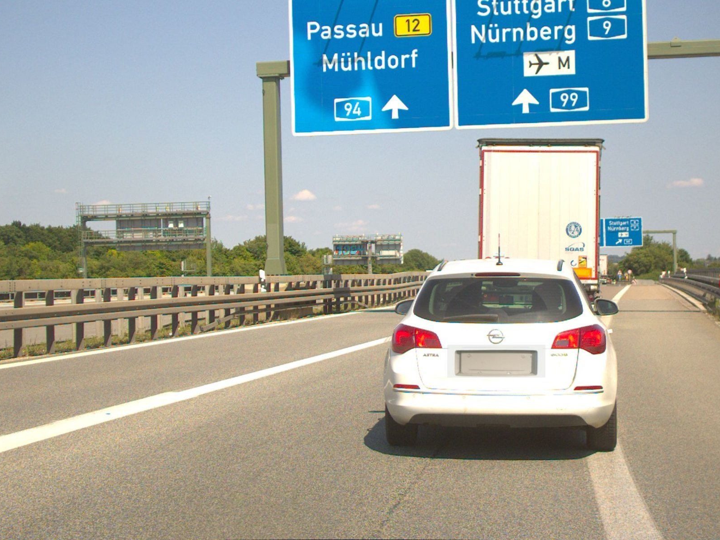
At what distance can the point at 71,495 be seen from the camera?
31.4 feet

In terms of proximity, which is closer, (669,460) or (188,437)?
(669,460)

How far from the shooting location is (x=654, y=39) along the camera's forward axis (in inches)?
1653

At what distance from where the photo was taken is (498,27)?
42731mm

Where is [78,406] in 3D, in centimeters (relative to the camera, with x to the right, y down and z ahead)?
(-280, 135, 1538)

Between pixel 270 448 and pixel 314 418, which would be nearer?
pixel 270 448

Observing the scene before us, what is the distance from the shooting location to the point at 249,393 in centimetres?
1702

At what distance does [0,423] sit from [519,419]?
5.18 meters

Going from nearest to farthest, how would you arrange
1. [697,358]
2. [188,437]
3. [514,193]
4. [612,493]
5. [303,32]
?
1. [612,493]
2. [188,437]
3. [697,358]
4. [514,193]
5. [303,32]

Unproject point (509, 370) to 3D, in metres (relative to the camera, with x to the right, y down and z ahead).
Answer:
(1.03, 0.68, 10.59)

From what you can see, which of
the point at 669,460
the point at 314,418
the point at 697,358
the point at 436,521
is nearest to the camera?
the point at 436,521

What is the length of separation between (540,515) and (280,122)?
1398 inches

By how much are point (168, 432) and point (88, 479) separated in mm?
2912

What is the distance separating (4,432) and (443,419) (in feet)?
14.1

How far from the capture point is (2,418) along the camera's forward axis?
1413 cm

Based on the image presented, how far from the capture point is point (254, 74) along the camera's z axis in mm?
43542

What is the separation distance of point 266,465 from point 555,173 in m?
21.8

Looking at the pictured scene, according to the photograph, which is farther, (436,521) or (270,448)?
(270,448)

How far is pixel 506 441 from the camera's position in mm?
11177

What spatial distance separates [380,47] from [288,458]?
32797 millimetres

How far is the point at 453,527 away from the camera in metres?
8.73

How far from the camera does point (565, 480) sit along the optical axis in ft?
34.6

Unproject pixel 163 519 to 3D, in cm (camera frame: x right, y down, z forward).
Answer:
(-112, 142, 882)
